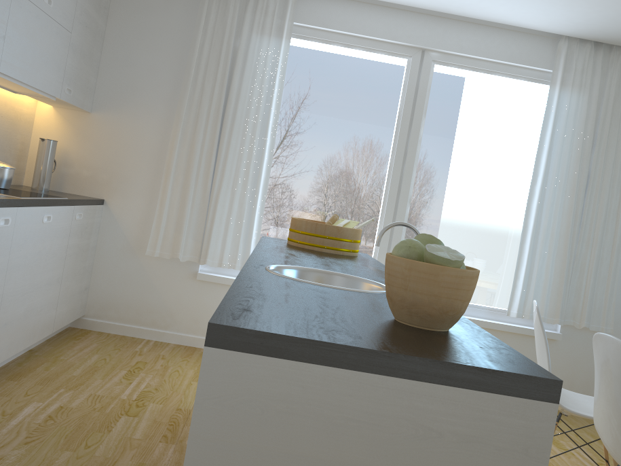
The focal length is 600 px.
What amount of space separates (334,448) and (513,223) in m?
3.90

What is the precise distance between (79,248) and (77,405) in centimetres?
132

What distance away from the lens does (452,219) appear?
15.0 feet

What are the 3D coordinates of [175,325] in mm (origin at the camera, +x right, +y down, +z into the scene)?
(-987, 670, 4420)

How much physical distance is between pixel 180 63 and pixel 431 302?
11.7 ft

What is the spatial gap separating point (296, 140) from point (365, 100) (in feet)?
1.99

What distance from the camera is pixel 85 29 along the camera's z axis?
3911mm

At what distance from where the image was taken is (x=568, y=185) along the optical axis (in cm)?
440

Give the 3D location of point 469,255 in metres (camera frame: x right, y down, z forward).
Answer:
(1.21, 0.17, 4.58)

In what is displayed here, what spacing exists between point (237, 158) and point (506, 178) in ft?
6.68

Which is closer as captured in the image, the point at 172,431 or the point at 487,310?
the point at 172,431

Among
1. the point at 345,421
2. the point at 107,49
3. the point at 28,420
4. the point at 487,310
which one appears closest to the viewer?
the point at 345,421

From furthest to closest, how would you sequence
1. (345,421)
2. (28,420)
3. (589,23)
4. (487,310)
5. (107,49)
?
(487,310)
(107,49)
(589,23)
(28,420)
(345,421)

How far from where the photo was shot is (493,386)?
3.34 ft

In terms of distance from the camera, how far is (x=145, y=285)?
4.39 meters

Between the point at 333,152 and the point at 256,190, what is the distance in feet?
2.18

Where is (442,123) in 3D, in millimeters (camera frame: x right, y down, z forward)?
(1001, -830, 4515)

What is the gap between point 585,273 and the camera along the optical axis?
4437 millimetres

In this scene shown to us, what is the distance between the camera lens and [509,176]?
4.56m

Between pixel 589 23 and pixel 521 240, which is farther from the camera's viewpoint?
pixel 521 240

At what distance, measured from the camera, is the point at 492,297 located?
4604 mm

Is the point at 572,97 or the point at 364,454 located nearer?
the point at 364,454

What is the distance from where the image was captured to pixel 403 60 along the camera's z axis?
448cm
